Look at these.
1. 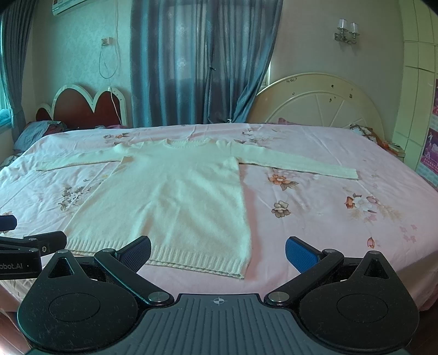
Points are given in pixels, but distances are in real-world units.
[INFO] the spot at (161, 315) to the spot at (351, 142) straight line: 36.5 inches
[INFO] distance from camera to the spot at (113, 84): 66.9 inches
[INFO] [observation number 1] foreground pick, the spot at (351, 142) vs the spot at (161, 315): The spot at (161, 315)
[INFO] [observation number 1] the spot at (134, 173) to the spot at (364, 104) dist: 95.0 inches
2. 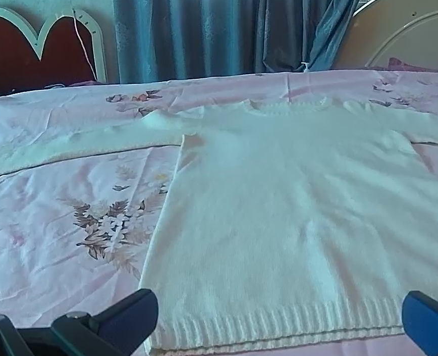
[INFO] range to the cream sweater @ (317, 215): 16.1 inches
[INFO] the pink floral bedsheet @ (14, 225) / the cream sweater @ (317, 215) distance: 14.9 inches
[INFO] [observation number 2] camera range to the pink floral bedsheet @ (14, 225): 17.0 inches
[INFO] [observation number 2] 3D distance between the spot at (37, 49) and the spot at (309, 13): 58.9 inches
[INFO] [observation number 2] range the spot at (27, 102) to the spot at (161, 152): 20.1 inches
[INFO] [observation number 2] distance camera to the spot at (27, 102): 33.5 inches
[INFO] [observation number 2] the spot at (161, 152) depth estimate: 22.7 inches
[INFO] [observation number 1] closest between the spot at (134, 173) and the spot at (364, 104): The spot at (134, 173)
